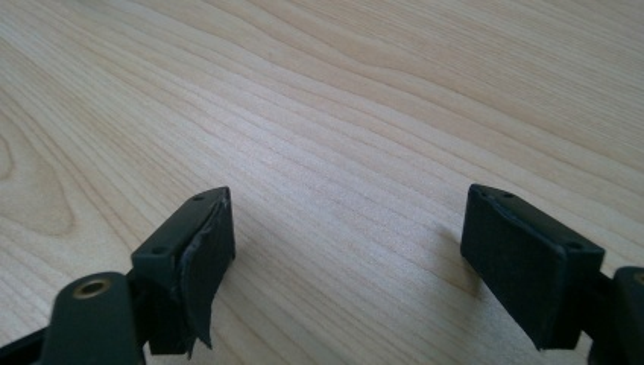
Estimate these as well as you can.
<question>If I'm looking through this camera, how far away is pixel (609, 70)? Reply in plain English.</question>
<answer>Approximately 6.1 inches.</answer>
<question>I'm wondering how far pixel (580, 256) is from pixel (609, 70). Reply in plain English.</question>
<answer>5.6 inches</answer>
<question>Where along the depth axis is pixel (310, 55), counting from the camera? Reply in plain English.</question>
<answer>About 6.1 inches.</answer>
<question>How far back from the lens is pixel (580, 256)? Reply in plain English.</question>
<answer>I'd say 2.4 inches.</answer>
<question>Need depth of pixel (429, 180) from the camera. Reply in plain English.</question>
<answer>Approximately 5.1 inches.</answer>
